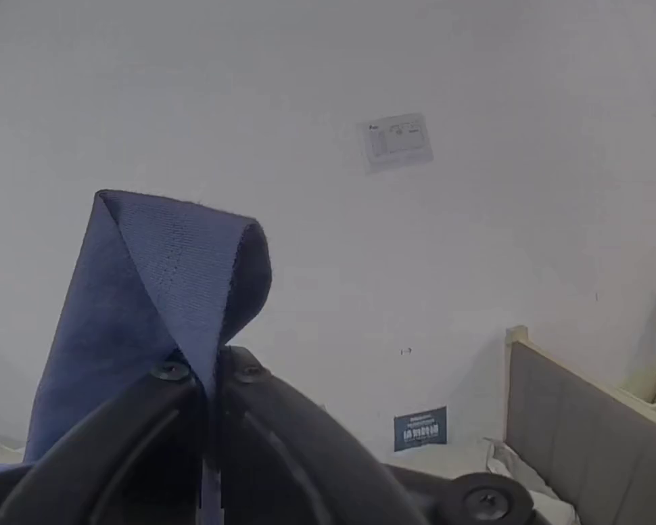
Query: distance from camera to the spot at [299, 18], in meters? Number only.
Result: 1.125
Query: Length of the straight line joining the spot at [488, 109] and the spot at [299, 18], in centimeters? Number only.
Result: 70.6
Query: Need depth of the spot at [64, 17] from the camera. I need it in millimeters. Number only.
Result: 1080
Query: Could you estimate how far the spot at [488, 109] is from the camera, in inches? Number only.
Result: 45.7
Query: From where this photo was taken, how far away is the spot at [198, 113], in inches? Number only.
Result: 44.5
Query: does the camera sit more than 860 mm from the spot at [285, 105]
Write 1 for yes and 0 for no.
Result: 1
